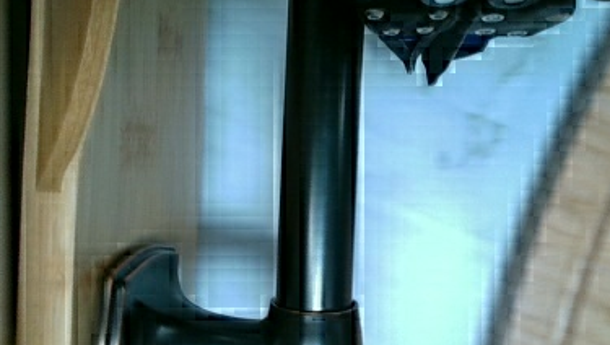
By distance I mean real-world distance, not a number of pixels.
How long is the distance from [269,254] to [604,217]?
0.14 m

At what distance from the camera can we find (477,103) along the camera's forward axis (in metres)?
0.21

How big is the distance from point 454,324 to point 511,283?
29 millimetres

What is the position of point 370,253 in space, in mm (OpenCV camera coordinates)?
(28, 34, 212)

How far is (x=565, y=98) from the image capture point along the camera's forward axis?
0.676 feet

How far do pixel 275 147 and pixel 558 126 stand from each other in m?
0.12

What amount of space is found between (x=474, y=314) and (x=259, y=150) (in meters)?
0.11

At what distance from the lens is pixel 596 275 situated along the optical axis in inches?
7.77

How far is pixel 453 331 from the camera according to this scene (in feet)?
0.69

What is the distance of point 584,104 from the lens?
20.2 centimetres

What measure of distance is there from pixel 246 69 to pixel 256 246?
0.07 metres

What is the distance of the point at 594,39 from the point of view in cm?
20.6

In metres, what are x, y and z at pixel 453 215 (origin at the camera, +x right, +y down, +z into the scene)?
(0.062, 0.018, 0.209)

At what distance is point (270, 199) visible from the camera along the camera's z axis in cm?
21.3

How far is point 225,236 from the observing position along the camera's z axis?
21.4 centimetres

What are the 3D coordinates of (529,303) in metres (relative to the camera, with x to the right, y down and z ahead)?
(0.090, 0.053, 0.201)

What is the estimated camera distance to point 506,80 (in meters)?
0.21

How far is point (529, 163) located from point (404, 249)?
6.4cm
